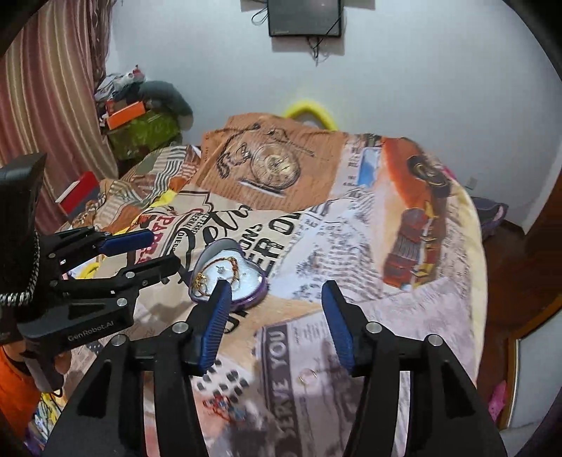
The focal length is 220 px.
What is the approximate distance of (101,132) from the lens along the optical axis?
3.769ft

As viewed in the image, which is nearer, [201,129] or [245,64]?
[245,64]

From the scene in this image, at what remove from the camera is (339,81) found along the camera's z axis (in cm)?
96.8

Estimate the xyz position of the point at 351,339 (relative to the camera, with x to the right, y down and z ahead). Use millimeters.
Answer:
(30, 41, 73)

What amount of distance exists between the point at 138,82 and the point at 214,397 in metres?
1.727

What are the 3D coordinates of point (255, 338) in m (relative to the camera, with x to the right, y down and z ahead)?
(-0.019, 0.114, 0.213)

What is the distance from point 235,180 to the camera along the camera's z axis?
0.514 meters

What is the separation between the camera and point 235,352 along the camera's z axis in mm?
200

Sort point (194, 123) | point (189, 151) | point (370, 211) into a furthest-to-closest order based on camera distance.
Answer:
point (194, 123), point (189, 151), point (370, 211)

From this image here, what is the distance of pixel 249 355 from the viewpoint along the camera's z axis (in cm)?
19.5

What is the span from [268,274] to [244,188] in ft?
0.884

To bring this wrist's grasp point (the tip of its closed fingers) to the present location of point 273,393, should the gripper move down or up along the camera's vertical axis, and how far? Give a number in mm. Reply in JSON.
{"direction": "down", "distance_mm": 120}

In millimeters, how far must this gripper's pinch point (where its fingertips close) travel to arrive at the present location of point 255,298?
138

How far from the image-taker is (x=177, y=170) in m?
0.893

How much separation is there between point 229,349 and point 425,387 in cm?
20.1

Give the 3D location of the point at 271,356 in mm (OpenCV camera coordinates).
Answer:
(-2, 124, 193)

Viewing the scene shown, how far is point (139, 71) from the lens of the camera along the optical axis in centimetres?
105.3

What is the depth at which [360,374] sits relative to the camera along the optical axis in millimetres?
63

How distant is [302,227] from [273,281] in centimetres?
10.7

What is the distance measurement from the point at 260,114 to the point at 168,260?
63.5 centimetres

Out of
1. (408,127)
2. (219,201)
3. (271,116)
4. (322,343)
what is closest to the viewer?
(322,343)

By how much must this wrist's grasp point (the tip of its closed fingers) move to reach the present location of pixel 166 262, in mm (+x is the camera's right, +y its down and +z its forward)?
(-85, -13, 26)

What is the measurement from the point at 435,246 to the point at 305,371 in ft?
1.137

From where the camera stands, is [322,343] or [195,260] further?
[195,260]

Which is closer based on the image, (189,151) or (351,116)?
(189,151)

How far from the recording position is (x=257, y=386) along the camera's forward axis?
0.571 feet

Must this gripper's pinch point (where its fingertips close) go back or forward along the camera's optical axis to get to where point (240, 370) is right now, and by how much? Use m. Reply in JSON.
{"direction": "forward", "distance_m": 0.054}
